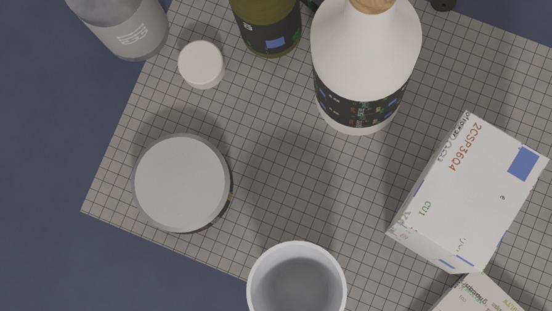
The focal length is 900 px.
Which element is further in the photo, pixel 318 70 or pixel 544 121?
pixel 544 121

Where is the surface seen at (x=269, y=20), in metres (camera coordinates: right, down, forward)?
(-0.005, -0.104, 0.689)

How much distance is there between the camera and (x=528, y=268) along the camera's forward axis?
763mm

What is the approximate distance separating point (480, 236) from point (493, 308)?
15.3 cm

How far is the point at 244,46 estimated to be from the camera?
2.644ft

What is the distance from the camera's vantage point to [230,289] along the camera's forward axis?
2.549ft

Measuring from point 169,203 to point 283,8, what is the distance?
0.19 m

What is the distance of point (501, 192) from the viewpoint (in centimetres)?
60.8

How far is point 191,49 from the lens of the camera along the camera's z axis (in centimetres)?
78.5

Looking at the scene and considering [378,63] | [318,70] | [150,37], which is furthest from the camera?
[150,37]

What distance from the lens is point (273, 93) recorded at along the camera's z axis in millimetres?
798

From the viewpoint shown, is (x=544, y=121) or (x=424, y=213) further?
(x=544, y=121)

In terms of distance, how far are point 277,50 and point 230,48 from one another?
0.05m

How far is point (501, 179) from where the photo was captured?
2.000 feet

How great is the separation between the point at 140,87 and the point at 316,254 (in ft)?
0.77

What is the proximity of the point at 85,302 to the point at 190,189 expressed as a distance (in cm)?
14.1

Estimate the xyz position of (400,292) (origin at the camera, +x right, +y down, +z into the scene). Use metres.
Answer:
(0.107, 0.117, 0.767)

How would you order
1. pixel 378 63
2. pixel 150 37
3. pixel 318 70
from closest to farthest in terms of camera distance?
pixel 378 63, pixel 318 70, pixel 150 37

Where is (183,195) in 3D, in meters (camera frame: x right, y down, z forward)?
(-0.078, 0.034, 0.755)

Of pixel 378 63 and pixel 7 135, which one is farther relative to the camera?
pixel 7 135

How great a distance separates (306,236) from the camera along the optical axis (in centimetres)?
77.9

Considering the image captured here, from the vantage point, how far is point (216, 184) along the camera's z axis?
2.475 feet

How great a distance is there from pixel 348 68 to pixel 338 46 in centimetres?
1.8
